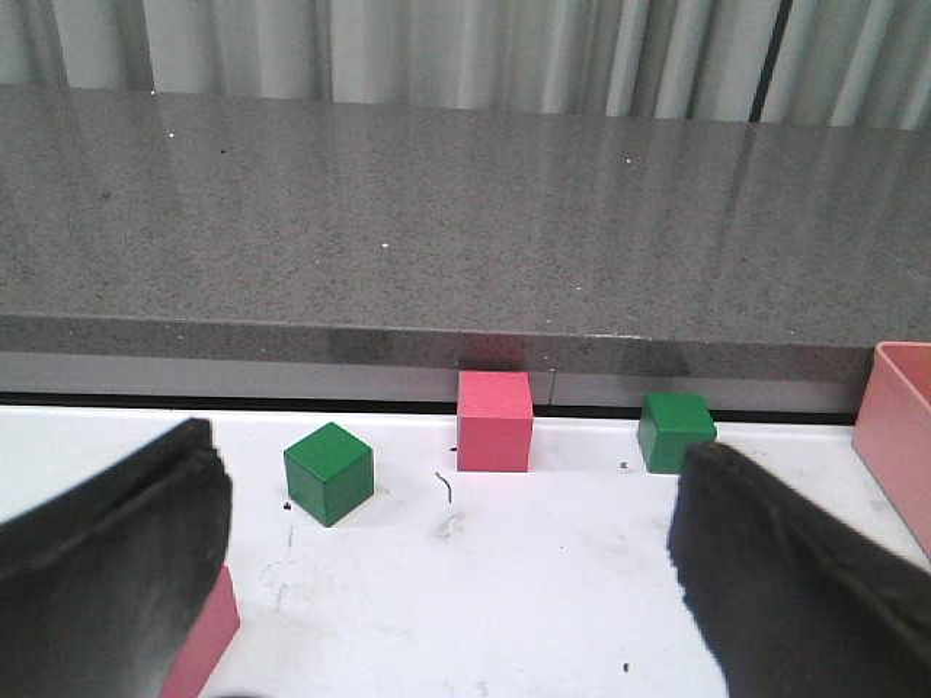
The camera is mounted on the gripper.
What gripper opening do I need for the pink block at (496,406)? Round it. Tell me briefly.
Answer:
Something like 6 centimetres.
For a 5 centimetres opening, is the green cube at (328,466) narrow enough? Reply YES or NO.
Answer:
NO
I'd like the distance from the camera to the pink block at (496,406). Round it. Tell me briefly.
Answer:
57 centimetres.
